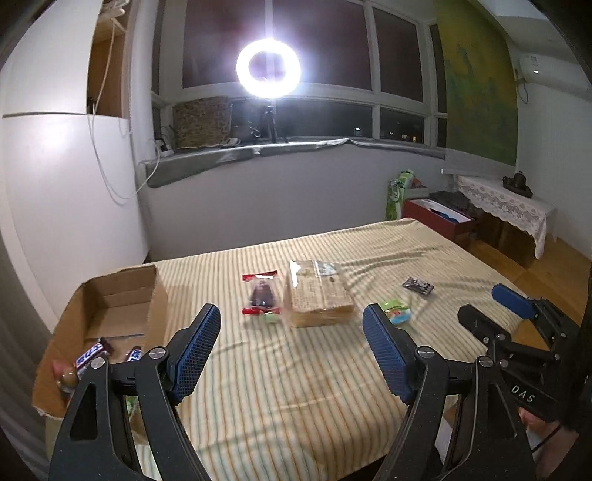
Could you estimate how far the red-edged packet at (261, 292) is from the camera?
about 0.307 meters
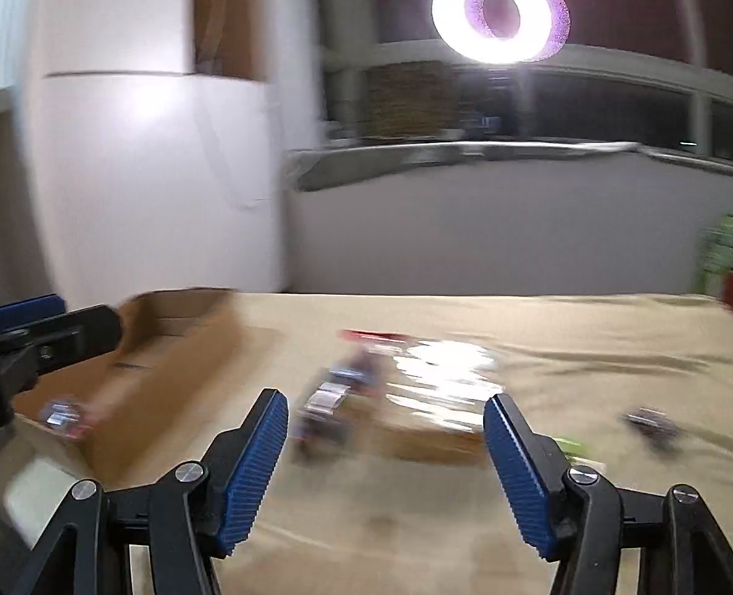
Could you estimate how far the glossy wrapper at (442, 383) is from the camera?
about 0.262 meters
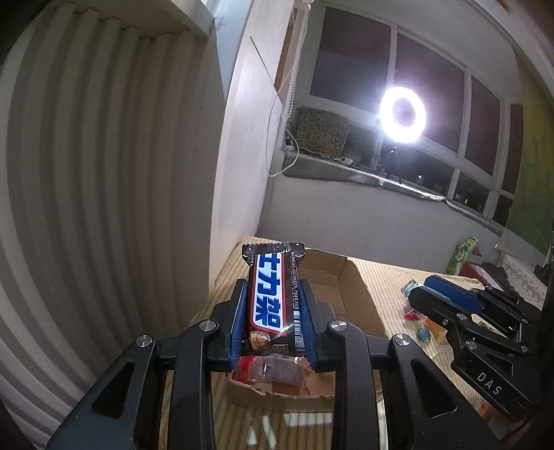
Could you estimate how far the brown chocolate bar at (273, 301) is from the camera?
about 0.104 meters
